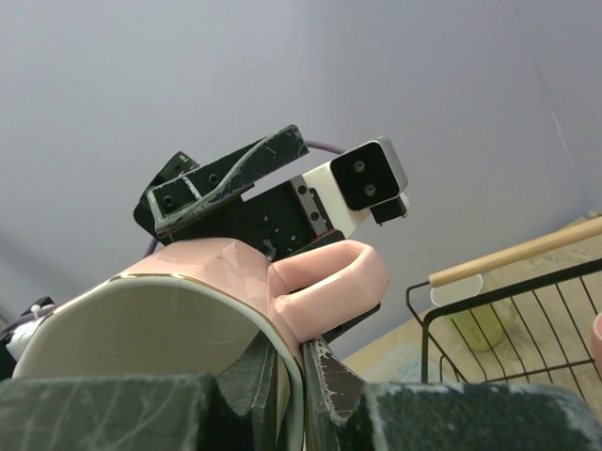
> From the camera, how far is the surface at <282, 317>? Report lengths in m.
0.127m
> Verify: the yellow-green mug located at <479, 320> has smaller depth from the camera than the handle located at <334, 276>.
no
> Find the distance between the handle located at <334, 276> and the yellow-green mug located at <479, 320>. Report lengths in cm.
54.1cm
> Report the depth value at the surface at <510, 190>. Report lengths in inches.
29.6in
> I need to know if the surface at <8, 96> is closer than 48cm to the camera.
no
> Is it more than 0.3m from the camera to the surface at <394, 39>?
yes
